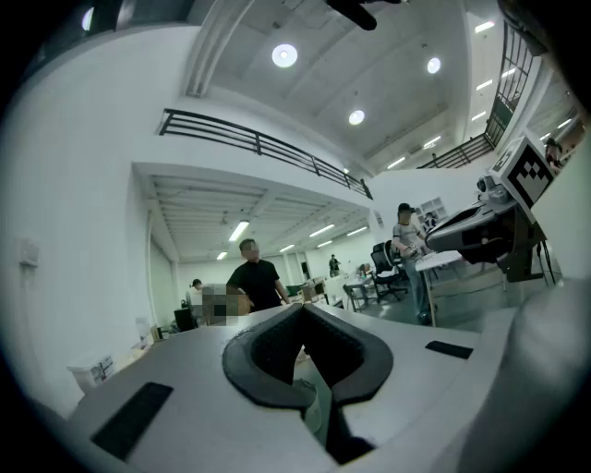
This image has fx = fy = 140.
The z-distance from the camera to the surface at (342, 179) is 386.7 centimeters.
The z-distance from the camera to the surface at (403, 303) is 194.3 centimeters.
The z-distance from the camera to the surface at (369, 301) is 281.6 centimeters.
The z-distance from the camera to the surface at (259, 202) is 275.7 centimeters.
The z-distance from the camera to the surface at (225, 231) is 367.2 centimeters.
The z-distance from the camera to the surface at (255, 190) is 242.7 centimeters.
